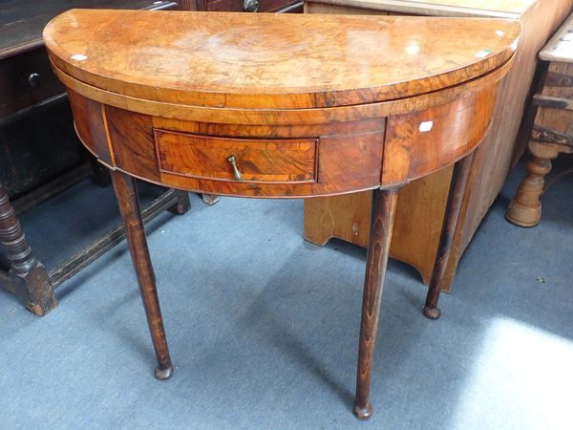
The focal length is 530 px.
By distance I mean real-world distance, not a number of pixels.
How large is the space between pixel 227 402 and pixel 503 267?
3.16 feet

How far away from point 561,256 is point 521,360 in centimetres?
51

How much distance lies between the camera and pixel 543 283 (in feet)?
5.27

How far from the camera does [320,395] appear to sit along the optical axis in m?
1.27

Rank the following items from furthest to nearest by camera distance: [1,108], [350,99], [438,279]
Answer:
[438,279], [1,108], [350,99]

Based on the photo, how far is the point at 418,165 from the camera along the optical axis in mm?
846

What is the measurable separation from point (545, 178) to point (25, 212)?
2.00m

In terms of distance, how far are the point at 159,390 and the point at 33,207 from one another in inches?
40.4

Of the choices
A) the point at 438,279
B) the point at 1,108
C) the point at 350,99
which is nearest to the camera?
the point at 350,99

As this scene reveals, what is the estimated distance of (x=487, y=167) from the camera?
1.49 m

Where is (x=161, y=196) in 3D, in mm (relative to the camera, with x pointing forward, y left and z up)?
(1828, 431, 64)

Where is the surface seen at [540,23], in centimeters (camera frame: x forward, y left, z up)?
(140, -67, 51)

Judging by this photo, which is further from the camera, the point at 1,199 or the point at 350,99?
the point at 1,199

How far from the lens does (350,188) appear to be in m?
0.84

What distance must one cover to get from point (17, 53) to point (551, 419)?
1.45 meters

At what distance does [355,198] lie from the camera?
1593mm

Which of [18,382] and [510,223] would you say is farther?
[510,223]

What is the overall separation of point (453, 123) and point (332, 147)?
8.2 inches

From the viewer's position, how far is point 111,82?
2.59ft

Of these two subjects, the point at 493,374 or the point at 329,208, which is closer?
the point at 493,374

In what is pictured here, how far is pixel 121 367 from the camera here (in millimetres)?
1357

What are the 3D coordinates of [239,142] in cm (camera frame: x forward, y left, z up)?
(78, 7, 11)

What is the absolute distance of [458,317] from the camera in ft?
4.89
